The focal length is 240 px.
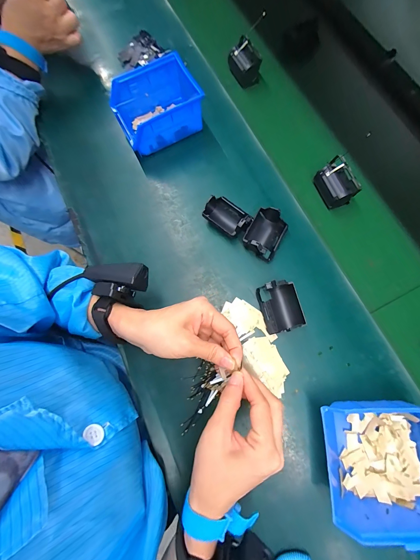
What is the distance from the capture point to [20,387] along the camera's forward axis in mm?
225

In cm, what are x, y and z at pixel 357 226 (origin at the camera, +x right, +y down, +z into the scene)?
(24.6, -8.9, 38.7)

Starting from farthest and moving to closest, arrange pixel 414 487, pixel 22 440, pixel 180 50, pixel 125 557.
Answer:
pixel 180 50 → pixel 414 487 → pixel 125 557 → pixel 22 440

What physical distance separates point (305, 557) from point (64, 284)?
445 millimetres

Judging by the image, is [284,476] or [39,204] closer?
[284,476]

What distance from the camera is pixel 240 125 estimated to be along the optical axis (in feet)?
1.45

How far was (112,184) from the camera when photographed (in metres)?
0.44

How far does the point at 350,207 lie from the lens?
39.4 centimetres

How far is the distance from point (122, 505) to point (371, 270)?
0.44m

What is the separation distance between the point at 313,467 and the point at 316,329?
0.18 meters

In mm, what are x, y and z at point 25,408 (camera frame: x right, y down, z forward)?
(-151, 105, 204)

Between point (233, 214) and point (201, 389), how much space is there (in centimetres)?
27.4

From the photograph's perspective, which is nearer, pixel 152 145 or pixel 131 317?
pixel 131 317

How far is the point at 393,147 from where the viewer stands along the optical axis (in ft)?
1.98

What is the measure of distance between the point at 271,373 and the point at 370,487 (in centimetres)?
17.6

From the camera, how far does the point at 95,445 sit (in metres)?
0.24

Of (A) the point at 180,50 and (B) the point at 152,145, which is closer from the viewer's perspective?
(B) the point at 152,145

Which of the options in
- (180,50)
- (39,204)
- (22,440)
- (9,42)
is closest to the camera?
(22,440)

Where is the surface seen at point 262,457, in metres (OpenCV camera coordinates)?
(0.045, 0.149, 0.201)

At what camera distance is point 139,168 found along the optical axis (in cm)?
44.4

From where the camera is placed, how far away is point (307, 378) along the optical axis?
1.099 ft

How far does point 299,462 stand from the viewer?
0.31 m

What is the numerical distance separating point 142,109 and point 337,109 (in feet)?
1.49
